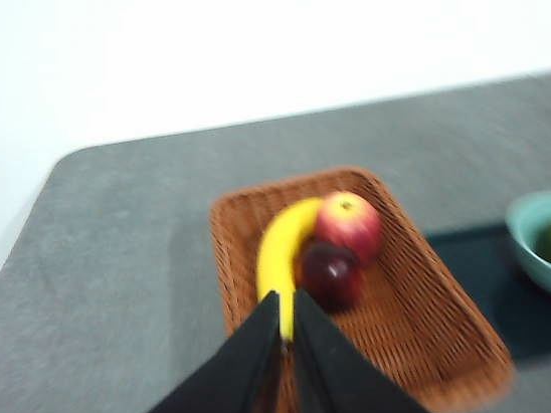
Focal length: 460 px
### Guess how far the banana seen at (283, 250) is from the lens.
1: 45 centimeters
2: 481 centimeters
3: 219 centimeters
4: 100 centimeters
1

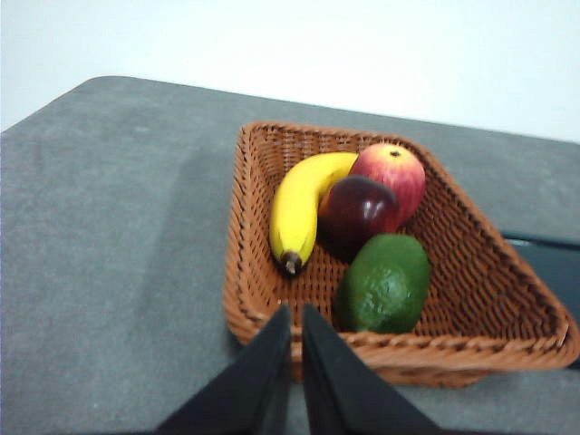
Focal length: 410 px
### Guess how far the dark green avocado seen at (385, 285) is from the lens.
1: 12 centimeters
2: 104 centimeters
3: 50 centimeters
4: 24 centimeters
4

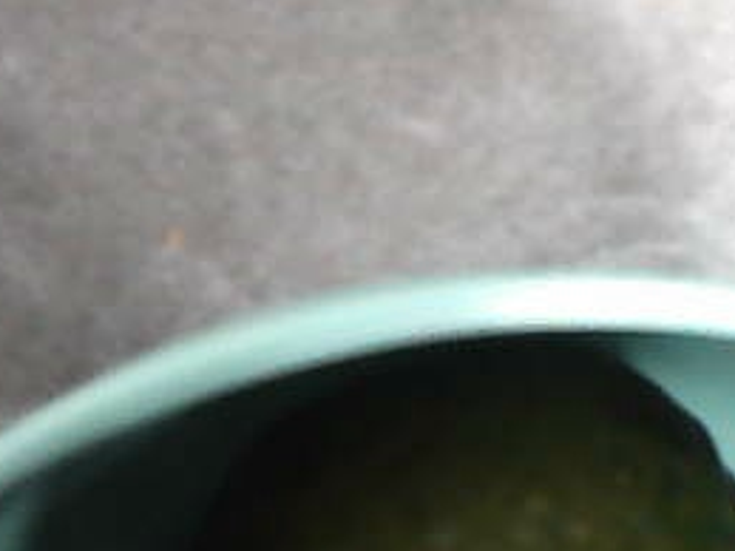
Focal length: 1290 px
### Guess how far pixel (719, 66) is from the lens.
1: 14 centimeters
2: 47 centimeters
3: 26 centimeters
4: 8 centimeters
1

